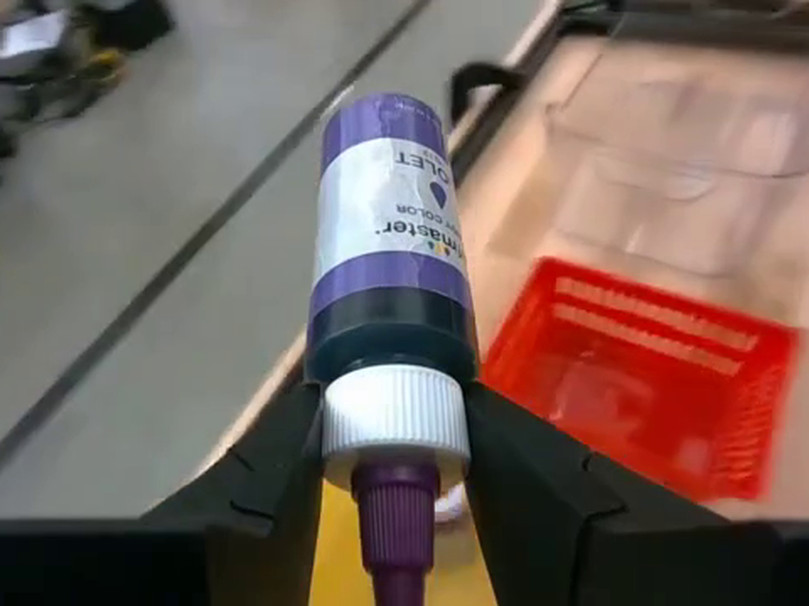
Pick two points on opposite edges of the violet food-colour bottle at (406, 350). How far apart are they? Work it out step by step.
True span ≈ 3.2 cm
Opposite edges: (307, 350), (476, 350)
Span in the image = 476 − 307 = 169 px
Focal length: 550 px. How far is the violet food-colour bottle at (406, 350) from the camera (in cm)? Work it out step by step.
Distance = focal length × true span / span in the image = 550 × 3.2 / 169 = 10.4 cm
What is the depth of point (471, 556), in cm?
32.0
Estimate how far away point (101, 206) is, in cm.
202.0
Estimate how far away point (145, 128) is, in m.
2.278
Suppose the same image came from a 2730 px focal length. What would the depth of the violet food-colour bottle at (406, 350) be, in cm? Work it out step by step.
Distance = focal length × true span / span in the image = 2730 × 3.2 / 169 = 51.7 cm
